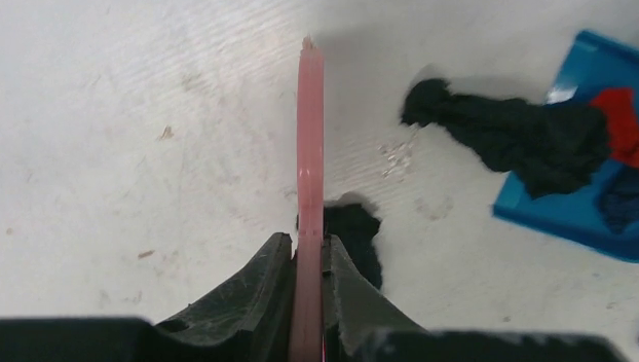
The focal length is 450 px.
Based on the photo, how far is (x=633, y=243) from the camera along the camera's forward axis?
0.991ft

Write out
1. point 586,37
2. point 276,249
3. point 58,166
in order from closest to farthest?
point 276,249 → point 586,37 → point 58,166

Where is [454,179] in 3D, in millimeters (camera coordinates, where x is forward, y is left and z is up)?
(299, -91, 1)

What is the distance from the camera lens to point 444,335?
34 mm

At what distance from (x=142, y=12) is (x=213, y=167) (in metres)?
0.102

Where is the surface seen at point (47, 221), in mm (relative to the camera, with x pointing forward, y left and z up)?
(315, 193, -29)

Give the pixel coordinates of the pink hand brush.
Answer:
[309, 166]

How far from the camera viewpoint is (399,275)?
0.324 meters

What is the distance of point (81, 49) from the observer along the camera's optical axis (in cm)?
27.5

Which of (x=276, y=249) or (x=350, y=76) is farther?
(x=350, y=76)

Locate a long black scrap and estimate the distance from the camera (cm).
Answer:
[506,135], 27.5 cm

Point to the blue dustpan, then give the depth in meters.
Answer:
(576, 209), 0.302 meters

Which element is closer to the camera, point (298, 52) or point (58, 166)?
point (298, 52)

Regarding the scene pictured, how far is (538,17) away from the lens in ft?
0.867

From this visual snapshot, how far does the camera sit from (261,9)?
0.871 ft

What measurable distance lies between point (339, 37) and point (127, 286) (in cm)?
23.5

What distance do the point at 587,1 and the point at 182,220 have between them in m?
0.292

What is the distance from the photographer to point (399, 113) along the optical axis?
285 millimetres

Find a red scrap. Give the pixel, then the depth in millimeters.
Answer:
(633, 130), 272 millimeters

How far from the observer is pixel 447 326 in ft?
1.109

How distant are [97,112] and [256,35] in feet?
0.378
